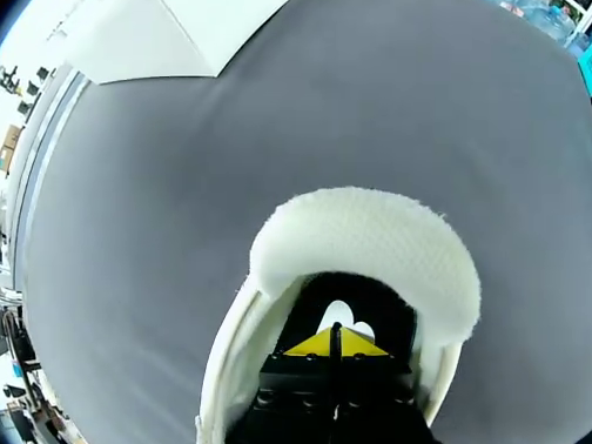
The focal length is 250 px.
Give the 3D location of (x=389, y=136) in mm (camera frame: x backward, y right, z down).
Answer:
(-149, 60, -58)

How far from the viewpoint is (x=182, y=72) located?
20.6 cm

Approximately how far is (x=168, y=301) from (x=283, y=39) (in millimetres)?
251

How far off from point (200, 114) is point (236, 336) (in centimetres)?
19.3

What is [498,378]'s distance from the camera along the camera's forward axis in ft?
0.325

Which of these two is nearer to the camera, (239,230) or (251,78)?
(239,230)

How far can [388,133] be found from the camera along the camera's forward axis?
0.150 m

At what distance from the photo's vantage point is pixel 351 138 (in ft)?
0.510

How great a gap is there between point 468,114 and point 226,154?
0.184m

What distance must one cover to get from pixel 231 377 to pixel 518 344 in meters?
0.177

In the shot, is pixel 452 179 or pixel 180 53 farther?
pixel 180 53

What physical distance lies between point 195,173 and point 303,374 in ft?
0.535

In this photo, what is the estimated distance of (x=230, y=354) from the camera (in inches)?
2.74

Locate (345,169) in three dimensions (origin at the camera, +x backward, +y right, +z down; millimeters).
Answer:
(-152, 31, -33)

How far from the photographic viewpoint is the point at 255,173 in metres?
0.167

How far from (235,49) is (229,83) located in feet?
0.154

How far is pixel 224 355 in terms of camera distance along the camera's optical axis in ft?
0.225

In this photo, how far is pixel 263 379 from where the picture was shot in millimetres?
70

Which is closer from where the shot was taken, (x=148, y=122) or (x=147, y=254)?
(x=147, y=254)

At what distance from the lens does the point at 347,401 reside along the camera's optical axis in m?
0.059

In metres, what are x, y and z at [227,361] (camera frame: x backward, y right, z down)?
(-0.069, -0.024, 0.044)

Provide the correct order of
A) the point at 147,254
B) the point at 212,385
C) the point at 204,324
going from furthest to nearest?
the point at 147,254, the point at 204,324, the point at 212,385

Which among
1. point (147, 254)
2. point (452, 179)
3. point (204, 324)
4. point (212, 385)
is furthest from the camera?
point (147, 254)
